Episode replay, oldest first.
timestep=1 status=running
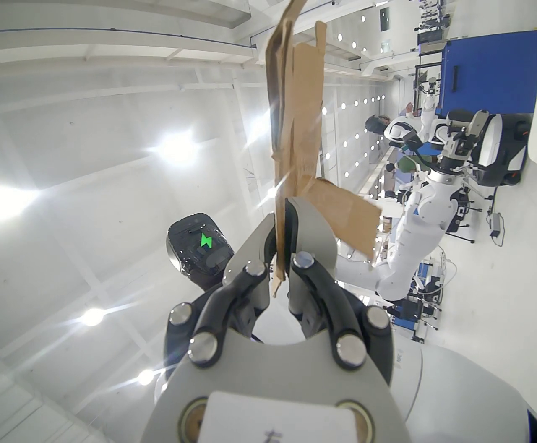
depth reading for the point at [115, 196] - 3.2m
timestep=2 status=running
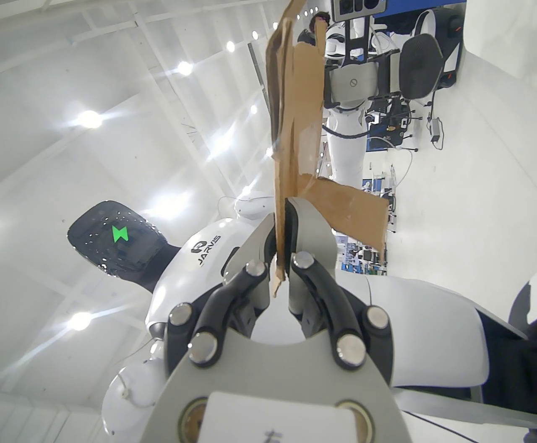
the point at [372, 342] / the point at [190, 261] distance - 0.4m
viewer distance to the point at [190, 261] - 0.4m
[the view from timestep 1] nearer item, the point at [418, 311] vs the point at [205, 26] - the point at [205, 26]
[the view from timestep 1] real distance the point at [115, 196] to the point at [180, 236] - 3.6m
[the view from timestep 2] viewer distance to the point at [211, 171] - 5.0m
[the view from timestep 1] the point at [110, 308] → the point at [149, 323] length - 0.8m
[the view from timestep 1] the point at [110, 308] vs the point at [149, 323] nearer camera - the point at [110, 308]
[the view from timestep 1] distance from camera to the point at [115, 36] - 2.3m
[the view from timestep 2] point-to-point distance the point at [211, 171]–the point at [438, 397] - 5.2m
